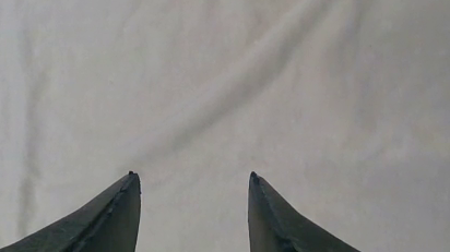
If I wanted my jaws lined up with the tan cloth seen at 328,33, how far would I slide sideways? Answer in centimetres. Just the number. Use signs: + is right.

7.9

How far in front of the tool tip does the tan cloth seen at 328,33 sit along the approach axis, ignoring sideways offset? Answer in centimetres. Just the number.

13.6

